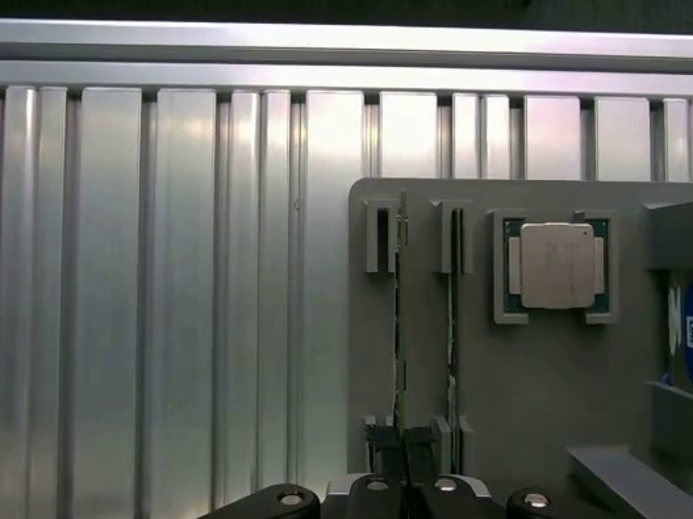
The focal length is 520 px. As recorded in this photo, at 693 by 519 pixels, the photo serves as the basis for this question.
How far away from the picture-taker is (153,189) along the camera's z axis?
0.28 metres

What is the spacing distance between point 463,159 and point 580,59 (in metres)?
0.09

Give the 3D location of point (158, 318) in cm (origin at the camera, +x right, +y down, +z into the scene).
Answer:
(-9.9, 3.1, 27.8)

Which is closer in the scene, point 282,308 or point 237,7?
point 282,308

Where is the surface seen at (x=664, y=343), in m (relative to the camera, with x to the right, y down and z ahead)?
(0.170, 0.045, 0.266)

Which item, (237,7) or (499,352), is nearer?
(499,352)

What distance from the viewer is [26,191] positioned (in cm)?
28.0

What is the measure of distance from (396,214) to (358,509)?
0.535 ft

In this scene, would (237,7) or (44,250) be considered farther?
(237,7)

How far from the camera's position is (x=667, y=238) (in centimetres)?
25.2

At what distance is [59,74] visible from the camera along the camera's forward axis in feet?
0.92

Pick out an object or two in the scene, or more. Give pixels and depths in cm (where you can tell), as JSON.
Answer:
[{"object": "processor", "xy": [556, 266], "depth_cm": 25.4}, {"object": "ram", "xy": [400, 310]}]

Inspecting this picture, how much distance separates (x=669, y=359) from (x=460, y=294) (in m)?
0.11

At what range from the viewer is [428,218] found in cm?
26.9

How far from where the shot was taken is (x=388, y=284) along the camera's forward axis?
0.882 ft

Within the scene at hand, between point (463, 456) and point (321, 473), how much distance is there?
0.248ft

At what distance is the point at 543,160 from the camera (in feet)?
0.91

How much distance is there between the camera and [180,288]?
0.914ft
